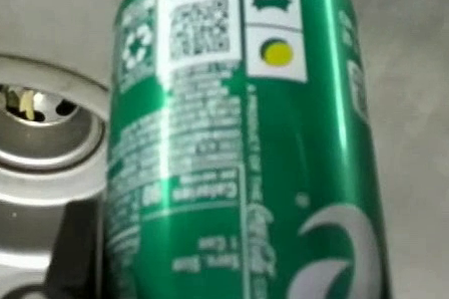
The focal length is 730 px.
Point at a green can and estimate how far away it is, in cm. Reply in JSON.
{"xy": [245, 221], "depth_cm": 13.0}
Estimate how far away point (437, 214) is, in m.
0.21
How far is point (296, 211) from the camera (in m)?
0.13
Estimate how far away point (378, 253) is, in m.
0.14
